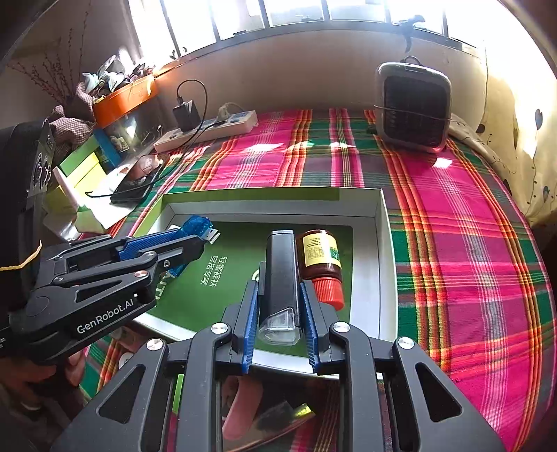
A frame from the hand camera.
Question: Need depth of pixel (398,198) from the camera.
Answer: 0.206 metres

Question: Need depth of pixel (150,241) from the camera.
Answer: 0.146 metres

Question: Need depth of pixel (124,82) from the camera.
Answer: 0.360 metres

